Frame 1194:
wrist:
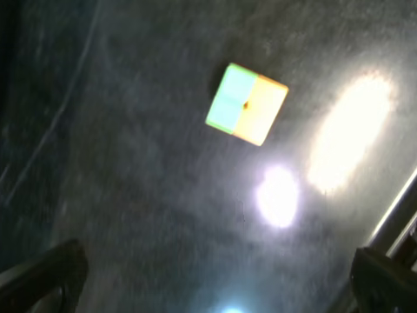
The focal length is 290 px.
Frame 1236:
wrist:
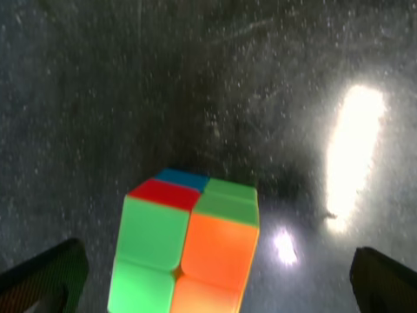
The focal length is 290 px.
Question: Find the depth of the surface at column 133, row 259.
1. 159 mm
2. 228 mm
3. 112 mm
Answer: 3

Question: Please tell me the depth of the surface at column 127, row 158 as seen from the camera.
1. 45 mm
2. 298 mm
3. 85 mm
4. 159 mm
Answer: 4

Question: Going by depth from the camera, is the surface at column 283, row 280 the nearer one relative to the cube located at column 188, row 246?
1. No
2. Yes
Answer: 1

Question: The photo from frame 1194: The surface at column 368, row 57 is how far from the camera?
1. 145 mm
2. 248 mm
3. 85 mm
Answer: 2

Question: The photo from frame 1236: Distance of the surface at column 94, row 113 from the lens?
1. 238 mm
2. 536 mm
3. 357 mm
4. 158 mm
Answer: 4

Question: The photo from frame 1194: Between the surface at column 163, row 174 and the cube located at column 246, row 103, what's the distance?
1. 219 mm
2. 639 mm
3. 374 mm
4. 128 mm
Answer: 4

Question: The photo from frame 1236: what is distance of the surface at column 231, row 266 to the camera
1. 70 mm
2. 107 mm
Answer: 2

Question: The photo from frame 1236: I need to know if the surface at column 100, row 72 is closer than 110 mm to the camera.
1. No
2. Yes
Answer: 1

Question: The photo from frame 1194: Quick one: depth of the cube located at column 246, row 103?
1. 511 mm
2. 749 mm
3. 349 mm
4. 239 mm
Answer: 4

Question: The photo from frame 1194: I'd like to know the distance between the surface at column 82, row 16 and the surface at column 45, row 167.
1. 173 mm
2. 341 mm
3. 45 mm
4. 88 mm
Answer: 1

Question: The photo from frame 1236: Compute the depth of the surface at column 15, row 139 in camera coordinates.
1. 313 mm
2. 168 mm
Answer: 2

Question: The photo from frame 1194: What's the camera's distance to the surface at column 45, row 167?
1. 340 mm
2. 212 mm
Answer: 1

